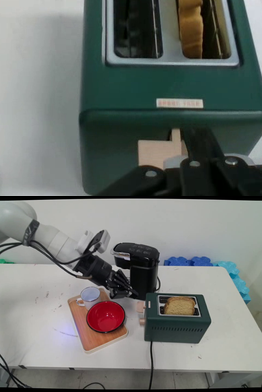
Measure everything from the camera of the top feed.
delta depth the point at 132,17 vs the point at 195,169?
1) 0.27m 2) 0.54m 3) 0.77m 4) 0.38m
1
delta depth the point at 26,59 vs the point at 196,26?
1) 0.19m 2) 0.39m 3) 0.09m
1
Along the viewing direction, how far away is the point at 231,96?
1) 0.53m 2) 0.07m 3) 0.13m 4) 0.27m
4
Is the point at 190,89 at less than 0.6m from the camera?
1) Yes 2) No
1
